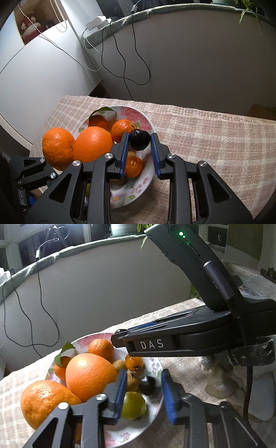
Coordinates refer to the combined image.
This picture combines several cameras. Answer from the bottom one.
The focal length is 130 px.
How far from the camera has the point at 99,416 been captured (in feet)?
0.21

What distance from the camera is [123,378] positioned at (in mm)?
103

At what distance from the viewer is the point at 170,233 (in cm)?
6.4

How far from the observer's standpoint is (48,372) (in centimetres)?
16.0

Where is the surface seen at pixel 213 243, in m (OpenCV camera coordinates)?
(1.140, -1.449, 1.334)

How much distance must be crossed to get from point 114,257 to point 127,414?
1.673 feet

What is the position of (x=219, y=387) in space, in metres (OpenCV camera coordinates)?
(0.074, 0.047, 0.094)

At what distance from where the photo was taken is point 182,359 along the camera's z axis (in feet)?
0.67

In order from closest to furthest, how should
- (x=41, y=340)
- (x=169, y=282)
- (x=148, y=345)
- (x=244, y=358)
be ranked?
(x=244, y=358) → (x=148, y=345) → (x=41, y=340) → (x=169, y=282)

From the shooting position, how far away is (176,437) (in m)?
0.12

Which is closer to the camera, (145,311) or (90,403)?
(90,403)

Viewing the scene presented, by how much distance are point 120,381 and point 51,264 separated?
0.46 m

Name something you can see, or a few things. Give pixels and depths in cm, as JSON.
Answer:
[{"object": "green fruit", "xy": [133, 406], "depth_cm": 11.2}]

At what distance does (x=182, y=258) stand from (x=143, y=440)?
0.603 ft

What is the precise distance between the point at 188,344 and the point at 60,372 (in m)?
0.16

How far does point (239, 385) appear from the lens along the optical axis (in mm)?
85

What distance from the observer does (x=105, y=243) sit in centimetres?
37.8

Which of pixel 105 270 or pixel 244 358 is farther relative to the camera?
pixel 105 270
